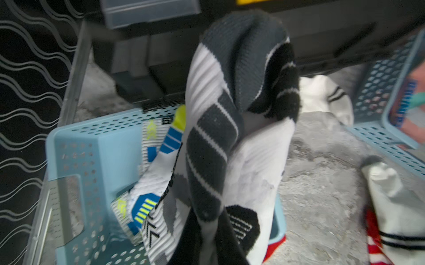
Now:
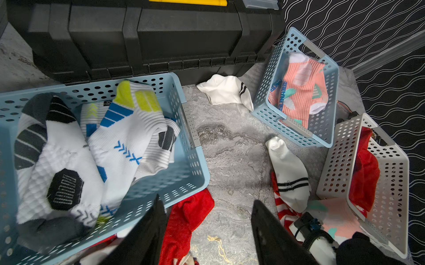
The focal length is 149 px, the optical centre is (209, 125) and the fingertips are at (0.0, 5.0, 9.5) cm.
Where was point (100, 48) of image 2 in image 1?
[176, 75]
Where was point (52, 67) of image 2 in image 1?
[131, 96]
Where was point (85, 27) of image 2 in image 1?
[164, 58]
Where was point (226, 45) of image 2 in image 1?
[337, 44]
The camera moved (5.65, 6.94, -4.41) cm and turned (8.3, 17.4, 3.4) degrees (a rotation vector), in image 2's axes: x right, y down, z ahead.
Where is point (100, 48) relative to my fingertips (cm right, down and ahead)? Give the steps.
In image 1: (176, 75)
Lens distortion: small
With the camera's turn undone = (176, 75) rotated by (-8.3, -17.4, -3.4) degrees = (123, 97)
Disparity in y = 97 - 48 = 49 px
Pixels from centre = 97 - 125 = -28 px
Depth = (focal length * move down - pixels from centre * move ahead) / disparity = (149 * 6.94 - (-28) * (-4.41)) / 49 = (1034.06 - 123.48) / 49 = 910.58 / 49 = 18.6 cm
Right of the camera ~ -13.7 cm
Down from the camera ~ -9.1 cm
Offset = (right, down, depth) - fingertips = (-13.7, -9.1, 18.6) - (0.0, 5.0, 9.5) = (-13.7, -14.1, 9.1) cm
If I closed now, would that point be between the fingertips? no
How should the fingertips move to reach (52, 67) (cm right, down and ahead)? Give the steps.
In image 1: (131, 96)
Lens distortion: small
With the camera's turn undone = (131, 96) rotated by (-8.3, -17.4, -3.4) degrees = (61, 121)
Disparity in y = 121 - 67 = 54 px
Pixels from centre = 121 - 125 = -4 px
Depth = (focal length * move down - pixels from centre * move ahead) / disparity = (149 * 6.94 - (-4) * (-4.41)) / 54 = (1034.06 - 17.64) / 54 = 1016.42 / 54 = 18.8 cm
Right of the camera ~ -19.9 cm
Down from the camera ~ -6.9 cm
Offset = (right, down, depth) - fingertips = (-19.9, -6.9, 18.8) - (0.0, 5.0, 9.5) = (-19.9, -11.9, 9.3) cm
If I closed now, would that point be between the fingertips? no
